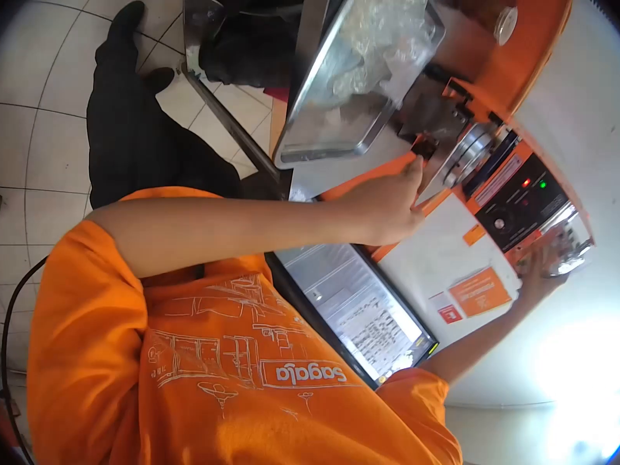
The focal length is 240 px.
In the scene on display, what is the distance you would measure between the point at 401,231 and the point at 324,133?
195 mm

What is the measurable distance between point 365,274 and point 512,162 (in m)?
1.207

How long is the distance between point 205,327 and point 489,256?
0.996 meters

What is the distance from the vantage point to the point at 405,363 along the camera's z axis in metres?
1.111

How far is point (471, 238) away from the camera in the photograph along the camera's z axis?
80.8 centimetres

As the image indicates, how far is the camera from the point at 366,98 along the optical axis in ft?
1.075

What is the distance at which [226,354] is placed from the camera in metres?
0.196

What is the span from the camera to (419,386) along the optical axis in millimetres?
288

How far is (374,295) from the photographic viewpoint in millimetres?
1362

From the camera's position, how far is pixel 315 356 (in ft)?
0.734

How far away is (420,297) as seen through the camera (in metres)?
1.209

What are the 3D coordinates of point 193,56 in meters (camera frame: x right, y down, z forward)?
(-0.421, -0.640, 0.612)

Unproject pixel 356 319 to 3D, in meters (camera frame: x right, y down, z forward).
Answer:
(0.257, 0.478, 1.232)

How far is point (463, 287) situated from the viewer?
943mm

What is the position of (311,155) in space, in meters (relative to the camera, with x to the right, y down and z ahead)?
(0.002, -0.112, 0.335)

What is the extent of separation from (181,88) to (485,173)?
109.9cm

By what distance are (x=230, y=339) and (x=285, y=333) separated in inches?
2.30
